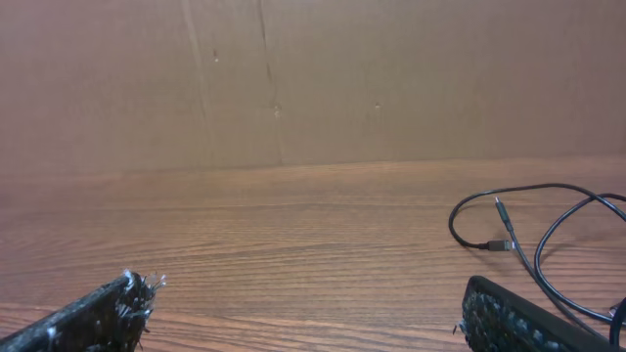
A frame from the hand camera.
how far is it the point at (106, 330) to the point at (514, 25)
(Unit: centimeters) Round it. 62 cm.
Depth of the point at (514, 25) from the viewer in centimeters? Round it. 50 cm.
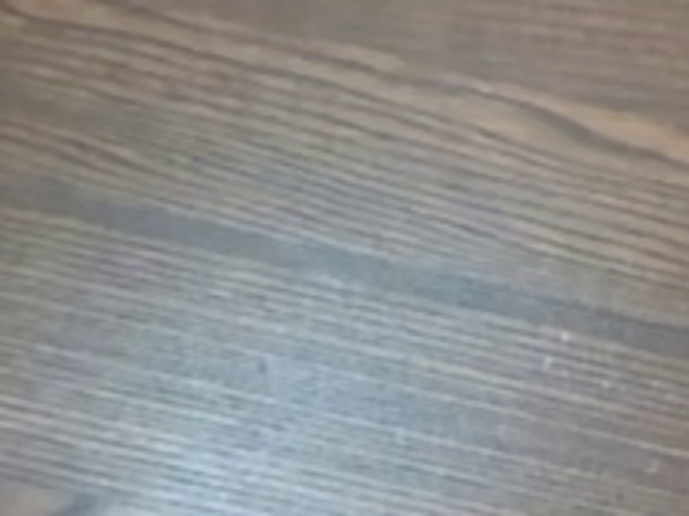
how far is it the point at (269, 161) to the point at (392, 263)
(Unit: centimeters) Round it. 5 cm.
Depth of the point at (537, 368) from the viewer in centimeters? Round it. 37 cm.
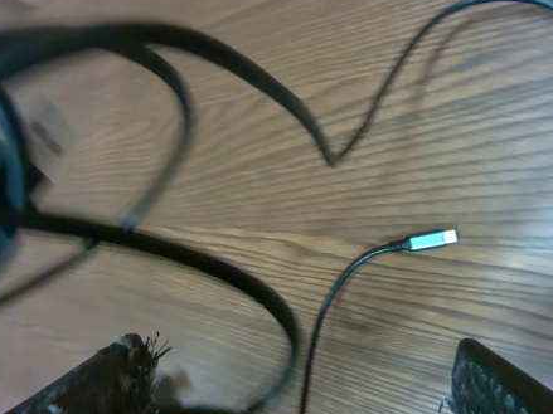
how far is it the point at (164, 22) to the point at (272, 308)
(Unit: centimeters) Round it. 36 cm.
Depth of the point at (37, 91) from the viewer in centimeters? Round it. 73 cm.
